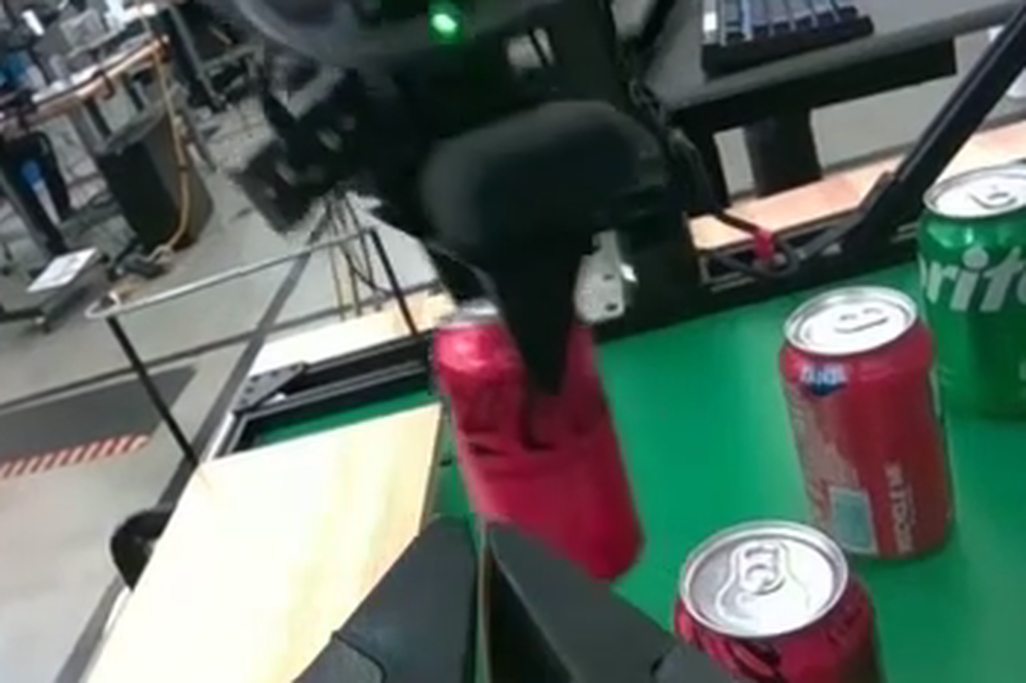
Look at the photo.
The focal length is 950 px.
Q: Which side of the red Coca-Cola can near (x=860, y=350), right or left as the camera sees it, would you poke so that it slides farther from the red cola can near (x=540, y=452)?
A: left
Q: If you edit the photo so the green Sprite can near (x=998, y=238) and the red cola can near (x=540, y=452) trade places, would the red cola can near (x=540, y=452) then be on the right or left of the green Sprite can near (x=998, y=238)?
A: right
